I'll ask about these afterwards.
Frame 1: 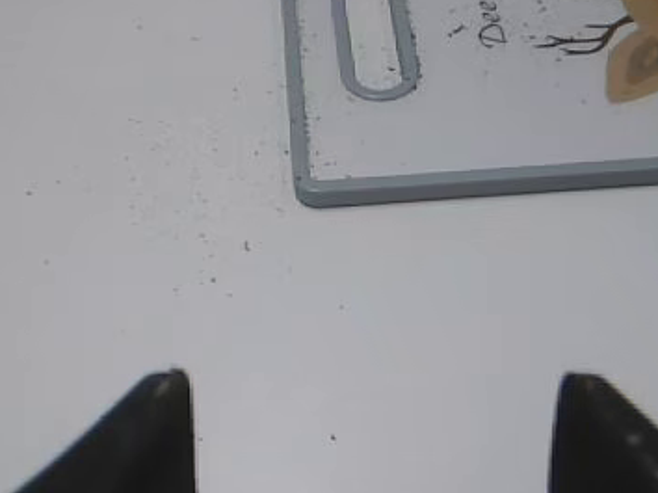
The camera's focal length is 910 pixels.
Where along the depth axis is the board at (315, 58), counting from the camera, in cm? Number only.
47.2
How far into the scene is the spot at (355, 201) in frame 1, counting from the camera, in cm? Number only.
42.1
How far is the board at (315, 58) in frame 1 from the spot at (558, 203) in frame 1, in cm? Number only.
14.9
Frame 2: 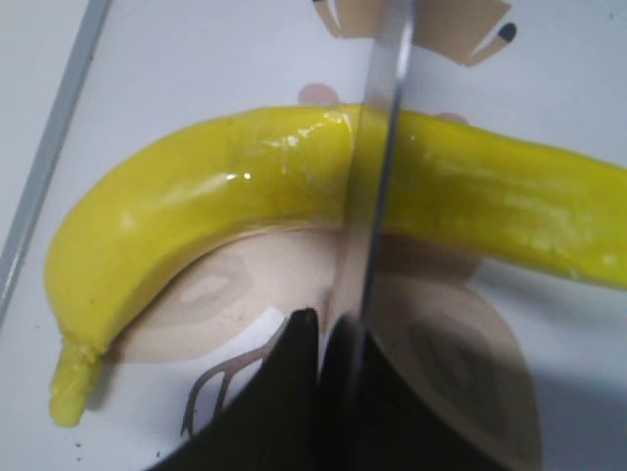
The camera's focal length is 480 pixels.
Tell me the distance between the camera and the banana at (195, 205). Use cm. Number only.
12.1
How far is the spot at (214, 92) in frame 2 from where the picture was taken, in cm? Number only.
15.5
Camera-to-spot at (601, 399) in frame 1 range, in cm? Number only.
11.0
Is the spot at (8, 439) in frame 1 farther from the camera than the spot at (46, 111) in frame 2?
yes
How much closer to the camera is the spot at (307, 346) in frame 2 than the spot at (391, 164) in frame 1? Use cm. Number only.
33.0
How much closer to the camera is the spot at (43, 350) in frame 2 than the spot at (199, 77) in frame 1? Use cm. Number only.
32.0
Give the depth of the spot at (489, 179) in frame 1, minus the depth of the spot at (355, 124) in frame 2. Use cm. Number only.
29.7
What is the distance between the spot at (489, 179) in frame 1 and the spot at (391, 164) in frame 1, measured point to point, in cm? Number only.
4.7
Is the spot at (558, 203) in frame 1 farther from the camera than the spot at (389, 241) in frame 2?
yes
